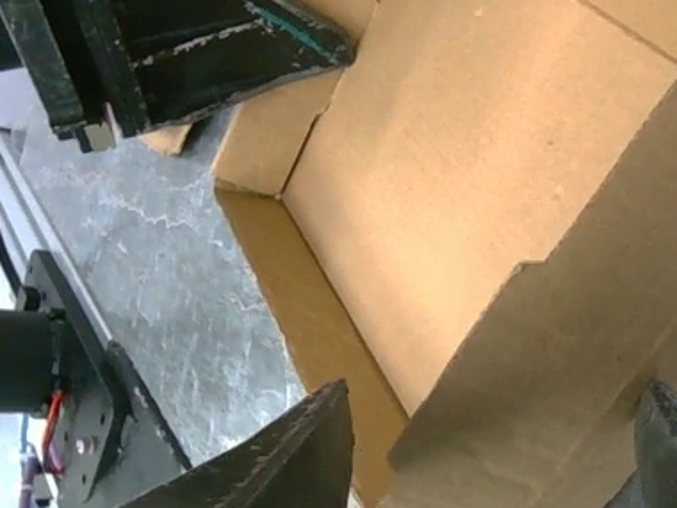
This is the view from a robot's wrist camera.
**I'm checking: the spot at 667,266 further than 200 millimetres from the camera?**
no

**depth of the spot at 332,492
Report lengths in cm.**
About 12.8 centimetres from the camera.

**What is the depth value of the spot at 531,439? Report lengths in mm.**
The camera is 146 millimetres from the spot at 531,439.

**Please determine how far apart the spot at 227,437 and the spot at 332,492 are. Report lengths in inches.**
Somewhere around 9.2 inches.

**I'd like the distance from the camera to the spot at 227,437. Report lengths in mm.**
The camera is 352 millimetres from the spot at 227,437.

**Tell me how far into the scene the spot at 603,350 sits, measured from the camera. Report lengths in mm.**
It's roughly 136 millimetres from the lens.

